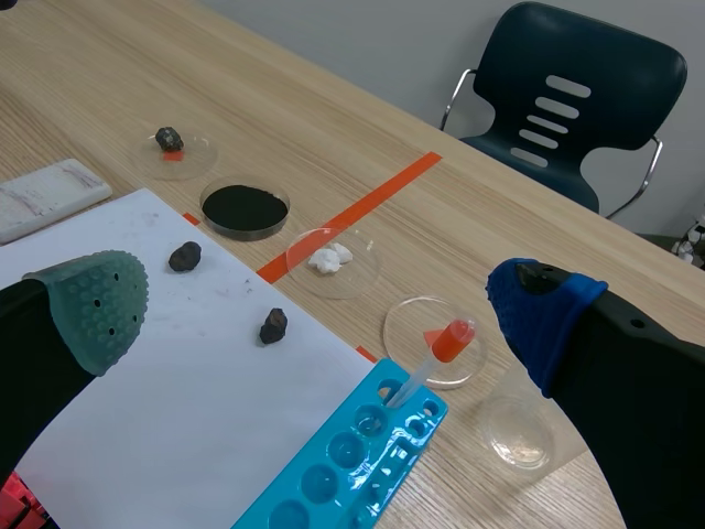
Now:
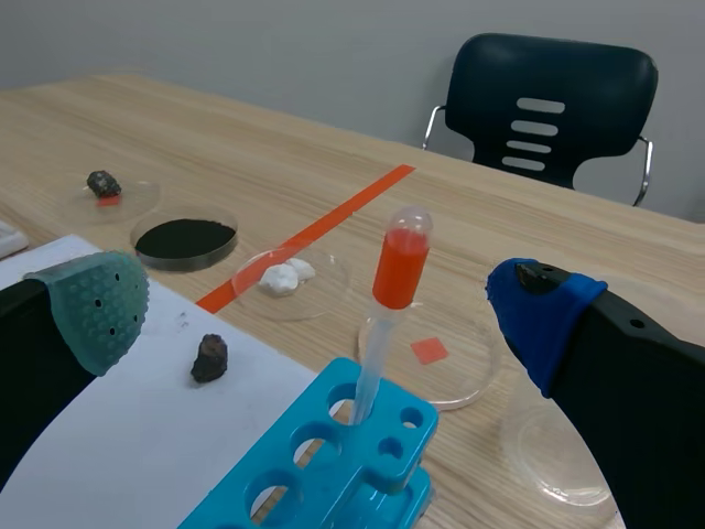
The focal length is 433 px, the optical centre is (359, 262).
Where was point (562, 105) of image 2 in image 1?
[588, 90]
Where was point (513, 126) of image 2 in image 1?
[537, 102]
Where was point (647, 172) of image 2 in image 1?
[650, 171]
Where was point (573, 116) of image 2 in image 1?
[596, 103]
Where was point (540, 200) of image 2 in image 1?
[546, 209]
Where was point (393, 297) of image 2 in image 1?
[445, 357]
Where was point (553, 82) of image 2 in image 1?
[586, 66]
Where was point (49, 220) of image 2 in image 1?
[123, 170]
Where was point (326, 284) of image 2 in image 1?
[360, 269]
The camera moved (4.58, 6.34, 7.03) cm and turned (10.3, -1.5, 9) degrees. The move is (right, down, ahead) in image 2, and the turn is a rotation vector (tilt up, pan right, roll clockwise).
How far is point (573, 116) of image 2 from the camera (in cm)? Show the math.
Same point in image 1: (596, 103)
Lens distortion: small
With the camera's turn undone = (596, 103) rotated by (-10.3, 1.5, -9) degrees = (577, 151)
Parallax in y = 151 − 116 = 35 px
Pixels from centre = 151 − 262 = -111 px
Depth = (focal length × move down − pixels from centre × move ahead) / parallax = (433 × 6.34 − (-111) × 7.03) / 35 = (2745.22 − (-780.33)) / 35 = 3525.55 / 35 = 100.7 cm
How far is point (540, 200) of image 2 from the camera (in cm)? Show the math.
Same point in image 1: (546, 209)
Lens distortion: small
With the camera's turn undone = (546, 209) rotated by (-10.3, 1.5, -9) degrees = (553, 257)
Parallax in y = 257 − 200 = 57 px
Pixels from centre = 257 − 262 = -5 px
Depth = (focal length × move down − pixels from centre × move ahead) / parallax = (433 × 6.34 − (-5) × 7.03) / 57 = (2745.22 − (-35.15)) / 57 = 2780.37 / 57 = 48.8 cm
